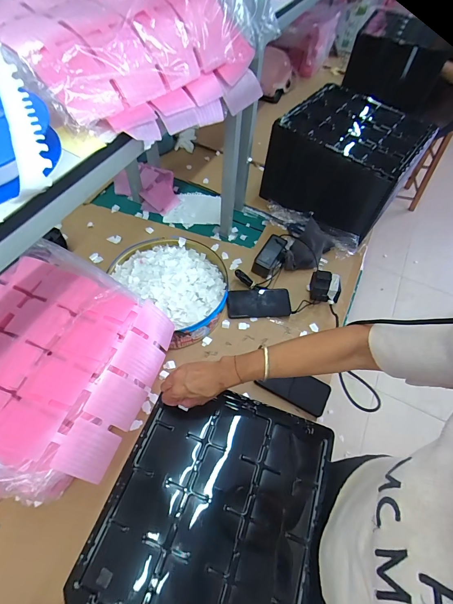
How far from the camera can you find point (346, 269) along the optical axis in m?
0.954

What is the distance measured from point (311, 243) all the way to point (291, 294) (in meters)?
0.158

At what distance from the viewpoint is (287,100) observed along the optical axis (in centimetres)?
160.5

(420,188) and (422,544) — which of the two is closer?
(422,544)

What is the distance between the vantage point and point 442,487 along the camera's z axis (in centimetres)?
25.4

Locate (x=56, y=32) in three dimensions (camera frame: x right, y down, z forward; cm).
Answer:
(-22.1, -35.0, 40.5)

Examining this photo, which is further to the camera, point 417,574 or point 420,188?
point 420,188

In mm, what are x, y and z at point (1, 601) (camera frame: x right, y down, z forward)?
(-372, 495, 516)

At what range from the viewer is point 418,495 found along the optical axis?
0.268m

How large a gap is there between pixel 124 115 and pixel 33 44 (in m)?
0.125

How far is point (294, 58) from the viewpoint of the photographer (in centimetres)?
160.8

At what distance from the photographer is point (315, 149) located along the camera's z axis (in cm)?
84.9

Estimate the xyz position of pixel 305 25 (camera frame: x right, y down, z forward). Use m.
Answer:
(0.378, -1.314, 1.484)

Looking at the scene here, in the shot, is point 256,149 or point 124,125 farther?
point 256,149

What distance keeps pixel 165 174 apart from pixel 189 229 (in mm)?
225

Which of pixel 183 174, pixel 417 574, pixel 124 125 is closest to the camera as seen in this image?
pixel 417 574

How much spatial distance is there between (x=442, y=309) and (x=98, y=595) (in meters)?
2.055

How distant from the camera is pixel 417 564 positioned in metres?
0.244

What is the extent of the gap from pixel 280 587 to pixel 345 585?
0.377 meters

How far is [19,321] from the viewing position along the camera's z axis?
1.858ft

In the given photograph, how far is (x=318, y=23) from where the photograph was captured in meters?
1.610

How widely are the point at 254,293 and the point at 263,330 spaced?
102mm

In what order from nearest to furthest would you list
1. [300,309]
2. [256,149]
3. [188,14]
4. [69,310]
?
[188,14] → [69,310] → [300,309] → [256,149]
